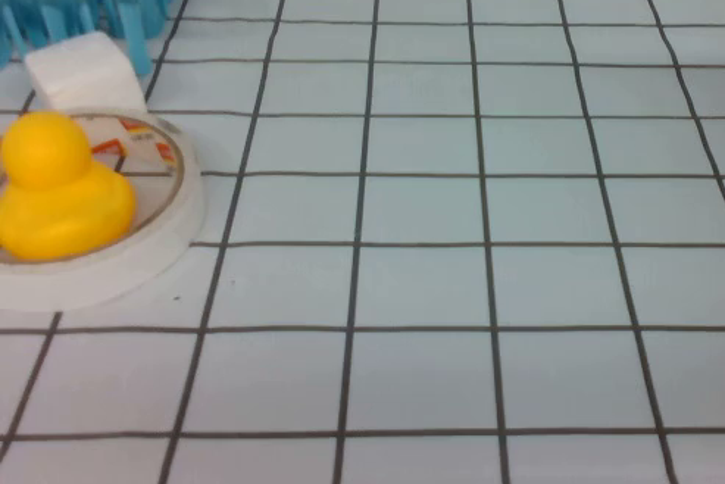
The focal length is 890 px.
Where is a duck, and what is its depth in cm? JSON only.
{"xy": [66, 205], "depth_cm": 29.1}
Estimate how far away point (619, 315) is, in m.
0.300
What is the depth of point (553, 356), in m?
0.286
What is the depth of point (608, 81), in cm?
40.2
